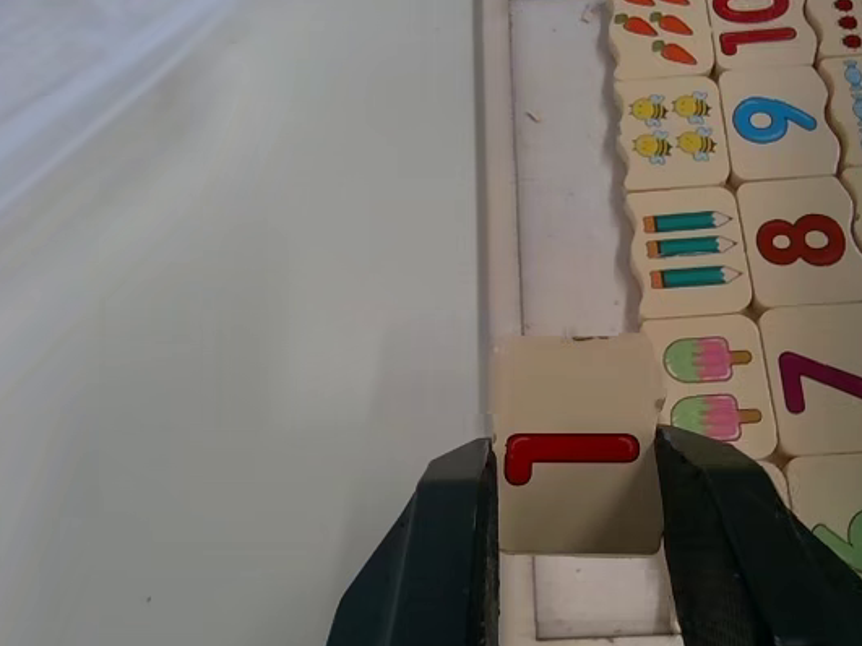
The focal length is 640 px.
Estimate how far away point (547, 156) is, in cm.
17.6
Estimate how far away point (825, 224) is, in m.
0.158
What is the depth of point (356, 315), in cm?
16.7
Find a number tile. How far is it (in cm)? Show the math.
Pixel: (791, 216)
Endpoints: (747, 250), (851, 235)
Size in the image = √((851 − 747)² + (250 − 235)²) = 105 px
Actual size ≈ 2.6 cm
Depth = focal length × actual size / size in the image = 640 × 2.6 / 105 = 15.8 cm
